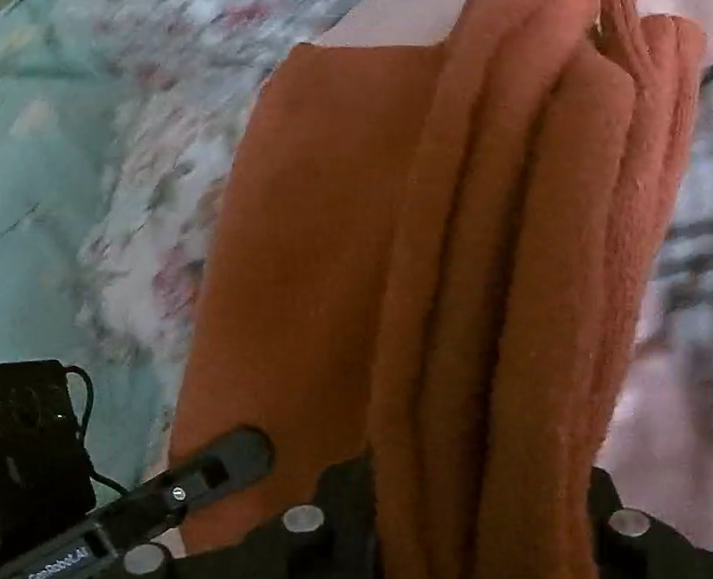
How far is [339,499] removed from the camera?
0.290ft

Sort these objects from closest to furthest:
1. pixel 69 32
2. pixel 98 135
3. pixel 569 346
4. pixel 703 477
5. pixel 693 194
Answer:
pixel 569 346, pixel 703 477, pixel 693 194, pixel 69 32, pixel 98 135

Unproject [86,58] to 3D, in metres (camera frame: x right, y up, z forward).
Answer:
(-0.403, 0.320, 0.647)

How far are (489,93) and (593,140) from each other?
2.3 cm

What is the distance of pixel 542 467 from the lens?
0.243ft

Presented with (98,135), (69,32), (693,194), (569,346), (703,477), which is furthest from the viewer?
(98,135)

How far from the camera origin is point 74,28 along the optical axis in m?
0.583

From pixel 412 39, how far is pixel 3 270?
0.622 meters

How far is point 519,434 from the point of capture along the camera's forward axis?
77 mm

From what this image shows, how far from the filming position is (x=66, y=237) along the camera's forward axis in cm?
68.4

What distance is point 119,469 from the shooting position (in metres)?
0.729

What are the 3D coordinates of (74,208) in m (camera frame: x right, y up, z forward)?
(-0.409, 0.112, 0.686)

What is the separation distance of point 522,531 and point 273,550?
0.126 ft

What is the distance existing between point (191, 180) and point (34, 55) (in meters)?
0.352

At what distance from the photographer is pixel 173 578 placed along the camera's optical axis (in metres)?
0.074

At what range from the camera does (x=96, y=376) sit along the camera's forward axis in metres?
0.732

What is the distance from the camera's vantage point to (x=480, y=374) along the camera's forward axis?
0.086 metres

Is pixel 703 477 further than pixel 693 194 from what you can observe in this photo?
No

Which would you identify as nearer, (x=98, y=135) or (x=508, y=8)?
(x=508, y=8)

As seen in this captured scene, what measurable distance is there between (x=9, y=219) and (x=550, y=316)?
75.3 cm

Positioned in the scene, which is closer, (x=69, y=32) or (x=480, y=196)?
(x=480, y=196)

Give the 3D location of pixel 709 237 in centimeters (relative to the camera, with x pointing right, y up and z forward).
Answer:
(11.1, 1.7, 14.3)

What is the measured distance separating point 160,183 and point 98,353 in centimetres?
28.4
